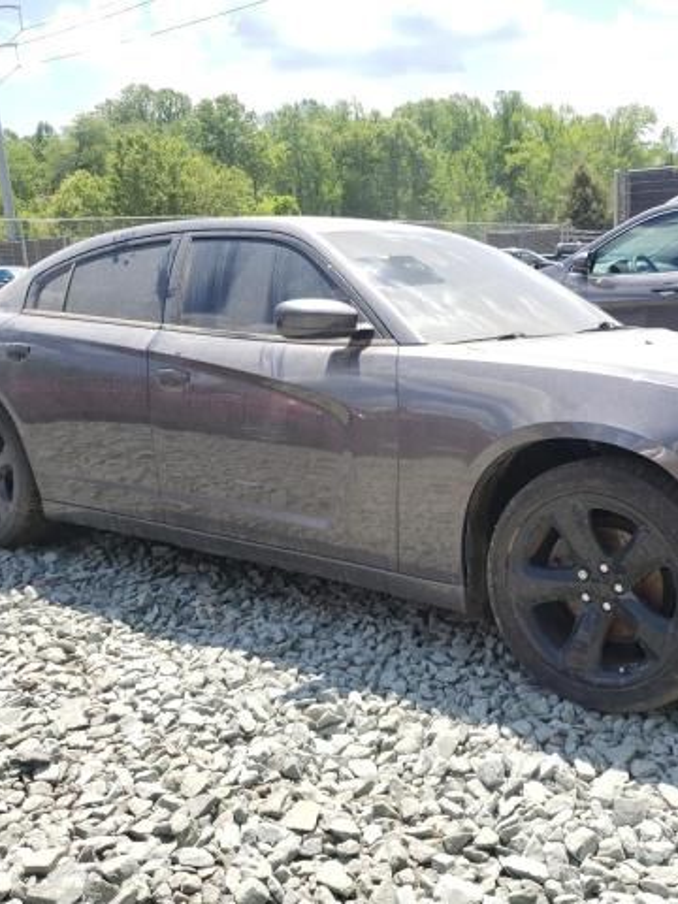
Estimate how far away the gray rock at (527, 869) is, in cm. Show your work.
Endpoints: (500, 863), (549, 874)
Physical span ≈ 11.6 cm
Span in pixels = √((549 − 500)² + (874 − 863)²) = 50 px
Focal length ≈ 1010 px
Depth = focal length × physical span / span in pixels = 1010 × 11.6 / 50 = 234.3 cm
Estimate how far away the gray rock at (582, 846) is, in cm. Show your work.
Endpoints: (581, 826), (581, 862)
Physical span ≈ 8.5 cm
Span in pixels = 862 − 826 = 36 px
Depth = focal length × physical span / span in pixels = 1010 × 8.5 / 36 = 238.5 cm
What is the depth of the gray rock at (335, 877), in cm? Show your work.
Endpoints: (317, 868), (355, 895)
Physical span ≈ 10.7 cm
Span in pixels = √((355 − 317)² + (895 − 868)²) = 47 px
Depth = focal length × physical span / span in pixels = 1010 × 10.7 / 47 = 229.9 cm
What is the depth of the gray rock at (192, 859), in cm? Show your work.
Endpoints: (175, 858), (214, 858)
Physical span ≈ 9.3 cm
Span in pixels = 214 − 175 = 39 px
Depth = focal length × physical span / span in pixels = 1010 × 9.3 / 39 = 240.8 cm
